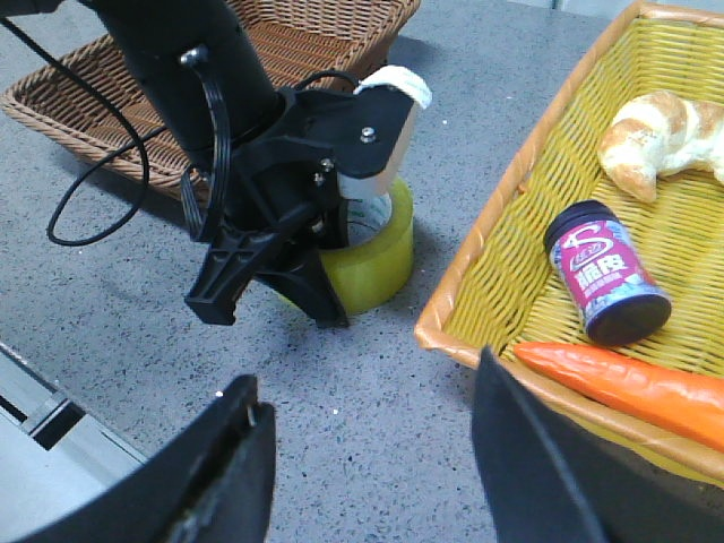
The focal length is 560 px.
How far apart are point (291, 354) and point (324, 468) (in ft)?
0.257

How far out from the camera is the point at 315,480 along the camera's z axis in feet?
0.992

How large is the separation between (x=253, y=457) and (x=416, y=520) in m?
0.215

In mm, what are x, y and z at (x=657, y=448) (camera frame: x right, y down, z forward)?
(125, 80, 235)

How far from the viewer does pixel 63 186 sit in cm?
49.4

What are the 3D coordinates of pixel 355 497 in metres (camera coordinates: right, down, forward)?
(-0.001, 0.126, 0.295)

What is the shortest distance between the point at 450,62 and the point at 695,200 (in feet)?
0.933

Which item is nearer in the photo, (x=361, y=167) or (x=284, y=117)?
(x=361, y=167)

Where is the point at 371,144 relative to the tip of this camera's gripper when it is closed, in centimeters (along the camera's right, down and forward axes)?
(0.3, -8.3, 13.3)

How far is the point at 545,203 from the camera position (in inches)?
15.19

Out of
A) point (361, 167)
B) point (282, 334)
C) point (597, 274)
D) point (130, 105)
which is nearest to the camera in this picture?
point (361, 167)

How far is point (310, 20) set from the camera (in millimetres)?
629

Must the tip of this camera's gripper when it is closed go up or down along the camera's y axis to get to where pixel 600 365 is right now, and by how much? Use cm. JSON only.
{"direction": "down", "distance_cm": 2.5}

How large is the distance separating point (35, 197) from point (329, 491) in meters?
0.369

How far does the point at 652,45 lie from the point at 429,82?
19.9 cm

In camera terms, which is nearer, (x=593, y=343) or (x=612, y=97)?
(x=593, y=343)

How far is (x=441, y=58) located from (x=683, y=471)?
0.464 m

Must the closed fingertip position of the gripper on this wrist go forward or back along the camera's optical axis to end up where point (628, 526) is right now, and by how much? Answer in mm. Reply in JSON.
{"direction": "back", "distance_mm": 55}

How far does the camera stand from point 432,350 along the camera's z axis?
274 millimetres

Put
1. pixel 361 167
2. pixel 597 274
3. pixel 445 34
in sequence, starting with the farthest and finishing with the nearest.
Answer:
pixel 445 34, pixel 597 274, pixel 361 167

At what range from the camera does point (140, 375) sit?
356 mm

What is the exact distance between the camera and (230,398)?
9.9 cm

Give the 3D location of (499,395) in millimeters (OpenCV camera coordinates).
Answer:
(24, 24, 97)

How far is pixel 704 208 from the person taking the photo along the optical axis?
16.05 inches

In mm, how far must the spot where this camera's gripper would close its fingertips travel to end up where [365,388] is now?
226

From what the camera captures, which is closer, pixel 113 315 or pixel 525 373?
pixel 525 373

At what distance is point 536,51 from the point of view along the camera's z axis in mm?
593
